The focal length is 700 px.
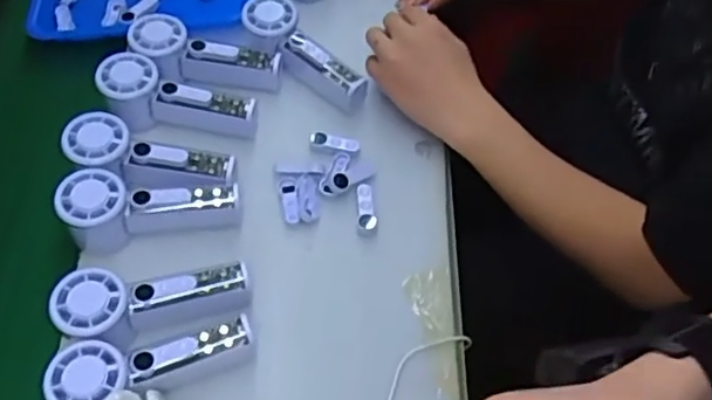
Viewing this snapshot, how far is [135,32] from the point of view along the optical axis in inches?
27.81

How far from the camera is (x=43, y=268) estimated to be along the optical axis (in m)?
0.885

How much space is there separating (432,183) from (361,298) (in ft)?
0.469

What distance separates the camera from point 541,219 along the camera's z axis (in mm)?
653

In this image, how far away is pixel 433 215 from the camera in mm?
662

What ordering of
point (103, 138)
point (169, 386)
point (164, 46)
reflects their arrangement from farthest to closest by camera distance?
1. point (164, 46)
2. point (103, 138)
3. point (169, 386)

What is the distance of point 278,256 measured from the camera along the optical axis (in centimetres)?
63.2

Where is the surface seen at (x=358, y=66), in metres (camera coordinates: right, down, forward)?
(0.004, -0.170, 0.888)

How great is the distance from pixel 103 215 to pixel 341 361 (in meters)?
0.237

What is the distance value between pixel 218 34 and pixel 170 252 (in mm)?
243

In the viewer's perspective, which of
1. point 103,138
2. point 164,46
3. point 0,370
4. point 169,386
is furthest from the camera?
point 0,370

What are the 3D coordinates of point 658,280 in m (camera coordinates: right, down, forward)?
(0.273, 0.072, 0.632)

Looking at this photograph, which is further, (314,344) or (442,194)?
(442,194)

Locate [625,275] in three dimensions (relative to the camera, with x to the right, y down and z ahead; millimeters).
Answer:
(246, 69, 640)

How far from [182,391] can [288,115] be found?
29.5 centimetres

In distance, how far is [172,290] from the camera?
568 mm

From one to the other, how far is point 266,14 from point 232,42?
46 millimetres

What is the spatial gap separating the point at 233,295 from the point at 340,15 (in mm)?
415

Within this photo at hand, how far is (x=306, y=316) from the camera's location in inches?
24.07

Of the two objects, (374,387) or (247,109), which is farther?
(247,109)

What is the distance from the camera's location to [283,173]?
0.672 metres

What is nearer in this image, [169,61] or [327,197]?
[327,197]

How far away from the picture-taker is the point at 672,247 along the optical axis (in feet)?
2.042
